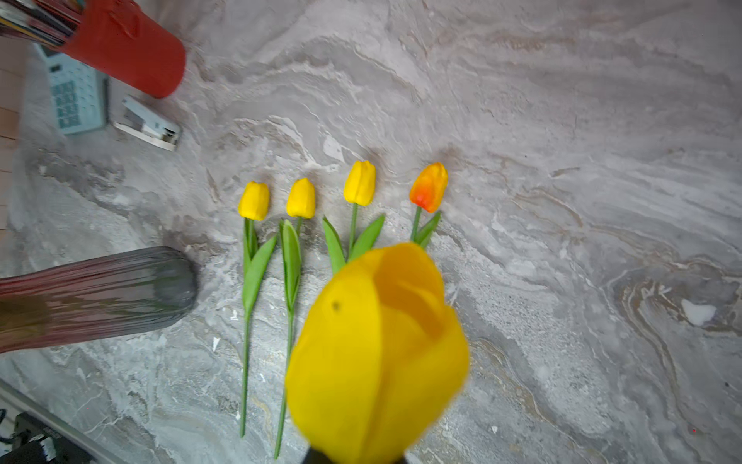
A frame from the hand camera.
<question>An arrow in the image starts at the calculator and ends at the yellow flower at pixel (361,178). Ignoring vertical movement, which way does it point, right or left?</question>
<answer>right</answer>
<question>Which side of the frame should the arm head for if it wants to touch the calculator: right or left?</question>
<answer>left</answer>
